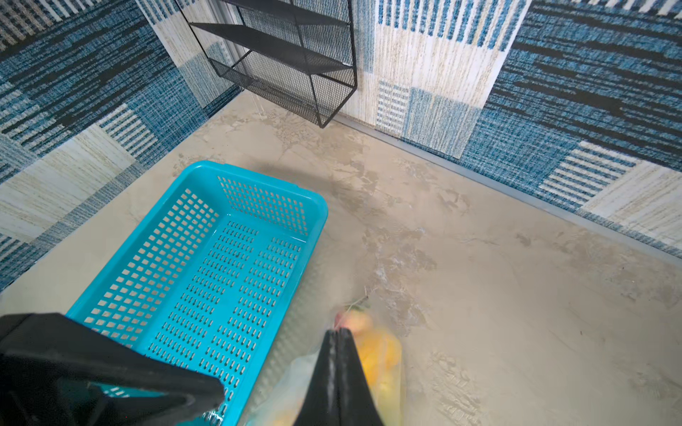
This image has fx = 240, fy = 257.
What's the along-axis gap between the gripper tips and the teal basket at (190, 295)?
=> Along the tool axis, the teal basket at (190, 295) sits beyond the tool tip by 23.7 cm.
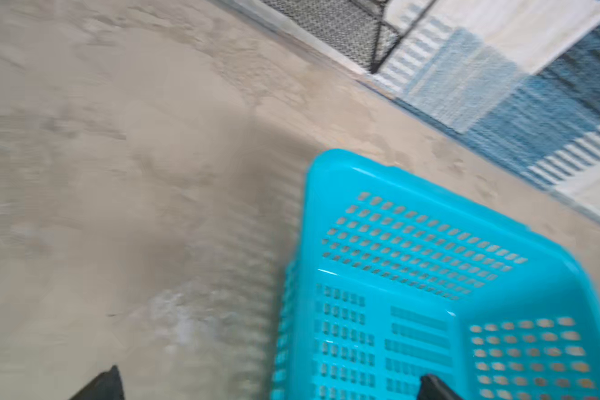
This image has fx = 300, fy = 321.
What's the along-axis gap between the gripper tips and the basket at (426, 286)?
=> Along the tool axis, the basket at (426, 286) sits beyond the tool tip by 17.0 cm.
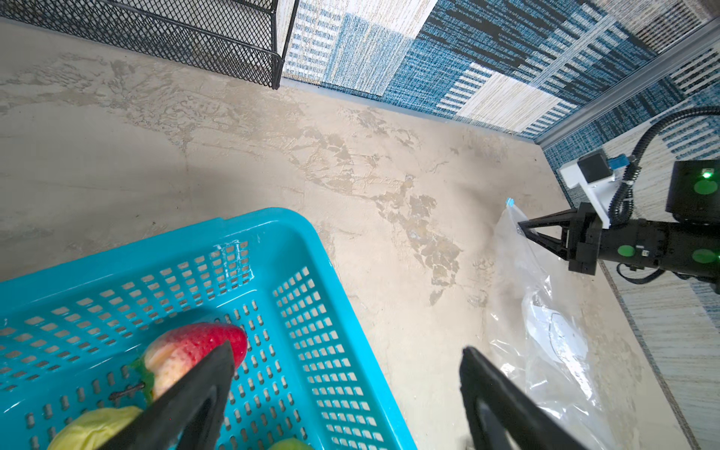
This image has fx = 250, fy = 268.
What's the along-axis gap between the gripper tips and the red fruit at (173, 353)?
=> Along the tool axis, the red fruit at (173, 353) sits beyond the tool tip by 6.0 cm.
